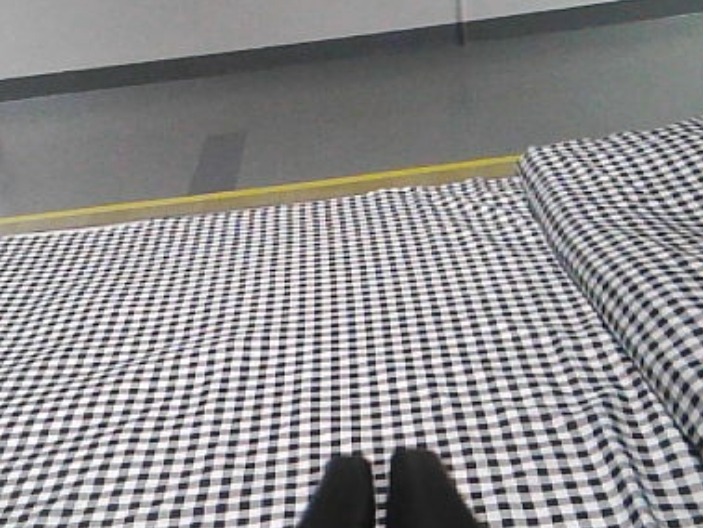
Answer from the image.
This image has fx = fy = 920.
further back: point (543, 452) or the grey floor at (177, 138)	grey floor at (177, 138)
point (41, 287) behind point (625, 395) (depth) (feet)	1.4
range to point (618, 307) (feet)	3.2
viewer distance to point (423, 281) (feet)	3.9
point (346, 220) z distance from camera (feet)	4.6
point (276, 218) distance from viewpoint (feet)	4.8
